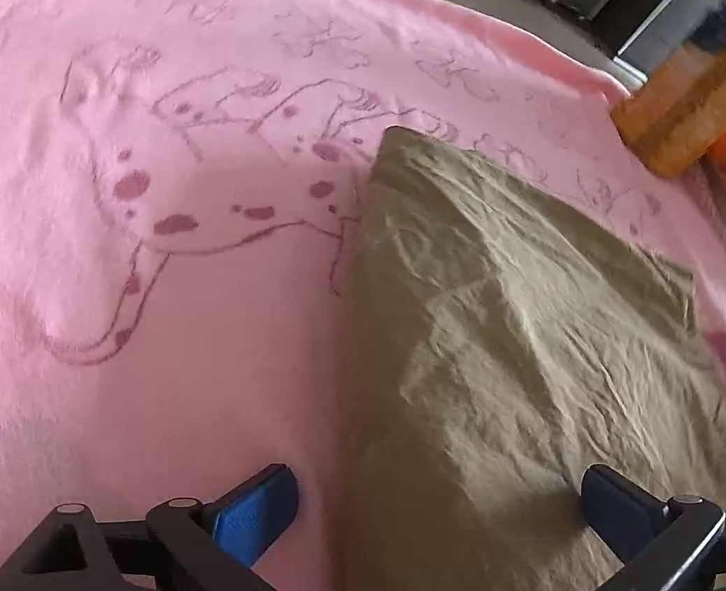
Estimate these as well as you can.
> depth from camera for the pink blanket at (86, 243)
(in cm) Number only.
16.1
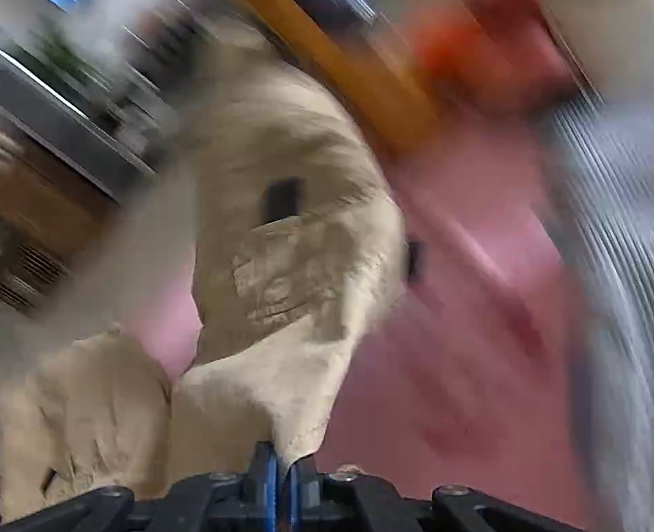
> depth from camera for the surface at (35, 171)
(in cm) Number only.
203.3
